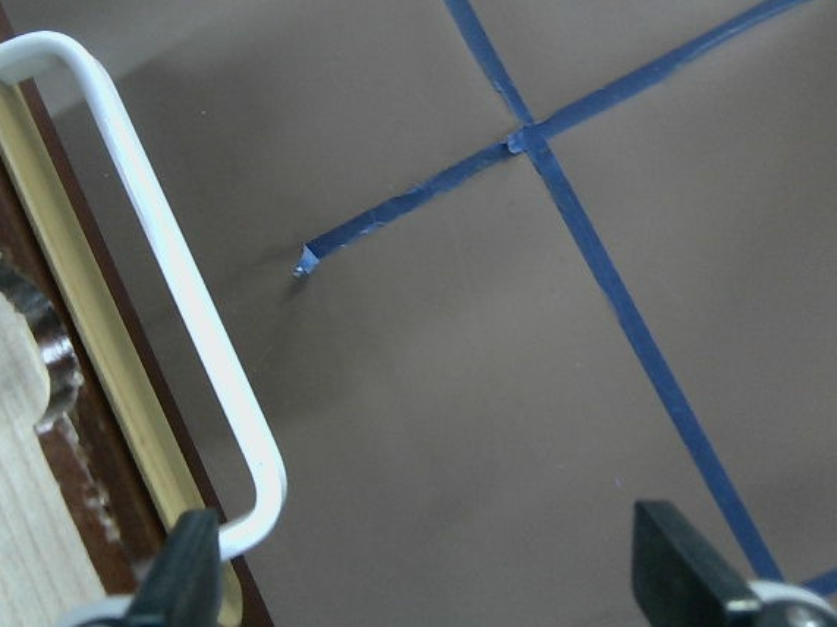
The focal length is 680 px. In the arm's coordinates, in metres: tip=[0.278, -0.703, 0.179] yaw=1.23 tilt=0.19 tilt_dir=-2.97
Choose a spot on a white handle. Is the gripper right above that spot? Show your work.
White handle: at (24, 56)
Spot straight below the gripper: (431, 416)
Gap right in the image ≈ -0.114 m
Gap up in the image ≈ 0.126 m
Image right, in the arm's axes = (cos(yaw), sin(yaw)) = (cos(1.23), sin(1.23)) = (0.334, 0.942)
Image up, in the arm's axes = (-sin(yaw), cos(yaw)) = (-0.942, 0.334)
Move = gap right × image right + gap up × image up = -0.114 × (0.334, 0.942) + 0.126 × (-0.942, 0.334) = (-0.157, -0.065) m
New position = tip + move = (0.278, -0.703) + (-0.157, -0.065) = (0.121, -0.768) m
Length of the move = √((-0.157)² + (-0.065)²) = 0.170 m
Lined up (within 0.02 m)? 0.170 ≥ 0.02, so no
